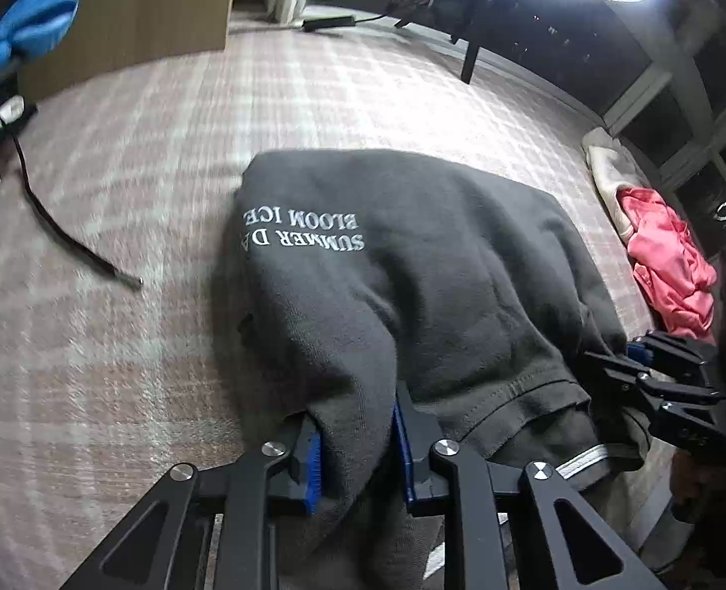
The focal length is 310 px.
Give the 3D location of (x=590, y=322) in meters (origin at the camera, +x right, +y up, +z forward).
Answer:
(0.140, -0.016, 0.151)

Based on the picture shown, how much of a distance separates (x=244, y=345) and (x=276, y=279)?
1.32 inches

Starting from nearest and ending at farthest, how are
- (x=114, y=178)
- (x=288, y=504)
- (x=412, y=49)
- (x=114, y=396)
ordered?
1. (x=288, y=504)
2. (x=114, y=396)
3. (x=114, y=178)
4. (x=412, y=49)

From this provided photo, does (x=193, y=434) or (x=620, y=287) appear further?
(x=620, y=287)

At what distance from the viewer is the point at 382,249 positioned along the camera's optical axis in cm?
14.5

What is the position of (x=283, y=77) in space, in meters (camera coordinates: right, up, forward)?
(-0.072, 0.198, 0.221)

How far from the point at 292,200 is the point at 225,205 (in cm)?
3.8

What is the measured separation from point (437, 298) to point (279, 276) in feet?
0.223

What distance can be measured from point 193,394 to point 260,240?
0.237 ft

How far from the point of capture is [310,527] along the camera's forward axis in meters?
0.079

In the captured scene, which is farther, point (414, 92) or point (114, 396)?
point (414, 92)

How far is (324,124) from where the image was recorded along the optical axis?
20.4cm

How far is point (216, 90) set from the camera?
0.191 meters

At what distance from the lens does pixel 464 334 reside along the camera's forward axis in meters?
0.131

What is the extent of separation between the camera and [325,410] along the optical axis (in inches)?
3.56

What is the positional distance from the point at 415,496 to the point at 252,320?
9.9 centimetres

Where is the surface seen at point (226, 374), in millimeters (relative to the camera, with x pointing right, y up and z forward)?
(-57, -33, 117)

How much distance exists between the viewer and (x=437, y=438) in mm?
81

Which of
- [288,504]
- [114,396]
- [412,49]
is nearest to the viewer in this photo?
[288,504]

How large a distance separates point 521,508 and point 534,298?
12.0 cm

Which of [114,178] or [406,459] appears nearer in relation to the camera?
[406,459]

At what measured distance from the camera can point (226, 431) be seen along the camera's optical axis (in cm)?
10.7

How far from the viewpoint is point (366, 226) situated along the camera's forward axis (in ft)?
0.495
